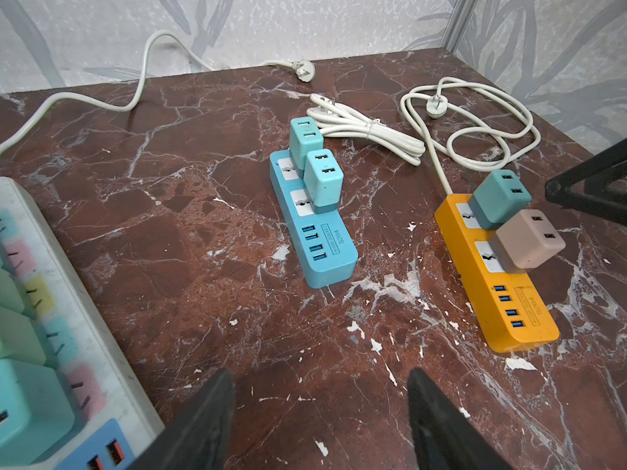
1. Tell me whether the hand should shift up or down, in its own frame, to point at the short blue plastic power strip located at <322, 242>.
down
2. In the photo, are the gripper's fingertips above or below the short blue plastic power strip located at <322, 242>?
below
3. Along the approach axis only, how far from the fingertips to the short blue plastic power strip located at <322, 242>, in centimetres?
16
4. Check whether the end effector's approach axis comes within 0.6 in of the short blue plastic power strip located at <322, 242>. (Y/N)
N
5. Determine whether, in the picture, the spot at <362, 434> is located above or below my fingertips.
below
